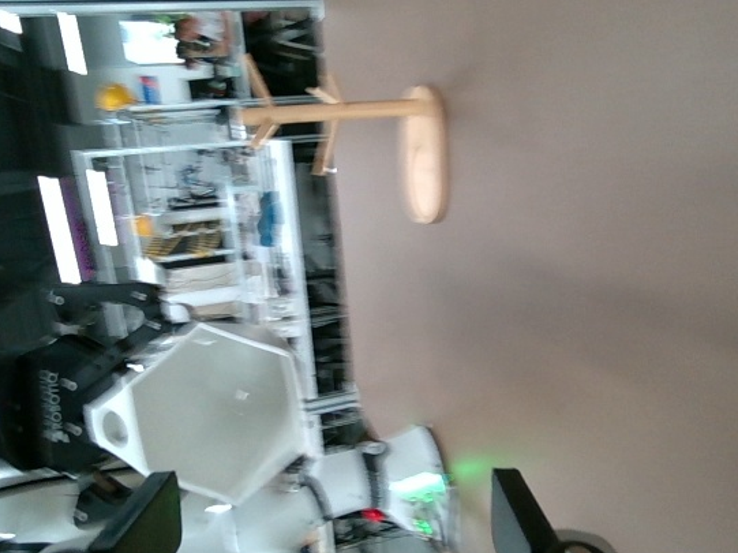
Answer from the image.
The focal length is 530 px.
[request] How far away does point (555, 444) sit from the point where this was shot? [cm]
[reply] 63.6 cm
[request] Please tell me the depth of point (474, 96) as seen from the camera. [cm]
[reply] 70.5 cm
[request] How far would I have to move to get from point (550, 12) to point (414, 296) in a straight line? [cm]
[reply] 62.0 cm
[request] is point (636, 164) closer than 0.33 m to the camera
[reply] nope
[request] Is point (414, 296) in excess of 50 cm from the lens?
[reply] yep
